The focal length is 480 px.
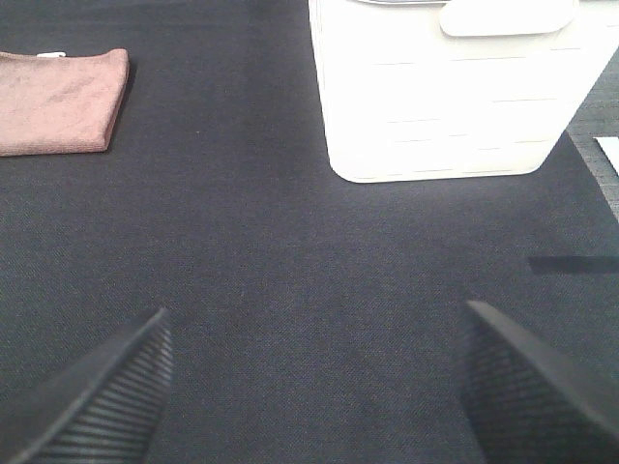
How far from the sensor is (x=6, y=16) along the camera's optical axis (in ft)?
2.203

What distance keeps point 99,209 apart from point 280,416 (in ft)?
0.845

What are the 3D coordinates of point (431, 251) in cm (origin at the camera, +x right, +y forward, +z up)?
(10.8, 42.8, -3.2)

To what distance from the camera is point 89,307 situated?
0.391 m

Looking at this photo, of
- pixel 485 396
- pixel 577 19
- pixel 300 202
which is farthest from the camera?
pixel 300 202

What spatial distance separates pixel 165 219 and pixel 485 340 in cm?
38.6

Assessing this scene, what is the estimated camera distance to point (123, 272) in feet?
1.356

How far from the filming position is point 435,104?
15.27 inches

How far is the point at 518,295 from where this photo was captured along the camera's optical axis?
0.400 meters

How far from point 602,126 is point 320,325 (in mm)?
1142

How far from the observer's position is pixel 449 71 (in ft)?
1.179

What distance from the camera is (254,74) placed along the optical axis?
0.596 metres

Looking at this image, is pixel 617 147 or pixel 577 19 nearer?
pixel 577 19

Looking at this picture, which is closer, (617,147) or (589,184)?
(589,184)

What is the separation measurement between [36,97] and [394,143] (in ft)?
1.327

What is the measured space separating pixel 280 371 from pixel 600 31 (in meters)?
0.332

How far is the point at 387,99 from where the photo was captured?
1.246 ft

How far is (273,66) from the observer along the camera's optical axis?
0.609 metres

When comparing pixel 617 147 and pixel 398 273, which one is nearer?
pixel 398 273

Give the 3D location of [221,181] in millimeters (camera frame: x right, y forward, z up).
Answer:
(-88, 482, 34)

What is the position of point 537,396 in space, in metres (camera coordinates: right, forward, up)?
(0.040, 0.087, -0.032)

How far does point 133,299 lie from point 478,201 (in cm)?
32.3

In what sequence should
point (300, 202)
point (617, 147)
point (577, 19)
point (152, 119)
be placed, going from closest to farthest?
point (577, 19), point (300, 202), point (152, 119), point (617, 147)
